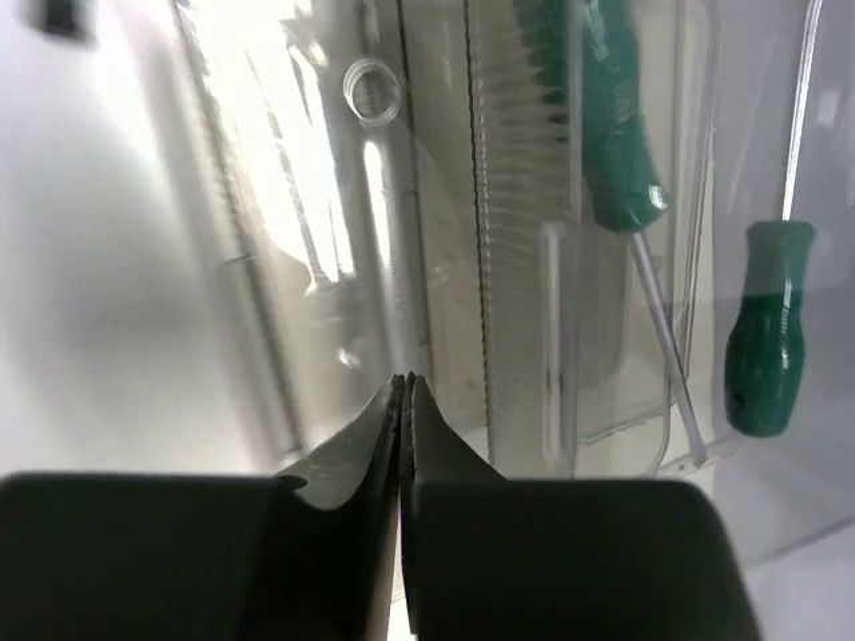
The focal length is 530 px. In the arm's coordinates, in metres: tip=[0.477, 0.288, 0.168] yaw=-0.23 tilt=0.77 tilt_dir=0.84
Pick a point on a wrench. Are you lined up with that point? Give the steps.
Wrench: pixel (374, 172)
Where the gripper would land if lowered straight down: (300, 302)
Offset right in the picture ≈ 0.041 m
Offset up in the picture ≈ 0.066 m
Picture right, in the arm's axes = (cos(yaw), sin(yaw)) = (cos(-0.23), sin(-0.23)) = (0.974, -0.228)
Picture up, in the arm's axes = (-sin(yaw), cos(yaw)) = (0.228, 0.974)
Move = offset right * picture right + offset up * picture up = 0.041 * (0.974, -0.228) + 0.066 * (0.228, 0.974) = (0.055, 0.055) m
New position = tip + move = (0.477, 0.288) + (0.055, 0.055) = (0.532, 0.343) m
Length of the move = sqrt(0.055^2 + 0.055^2) = 0.078 m
Lined up (within 0.02 m)? 0.078 >= 0.02, so no
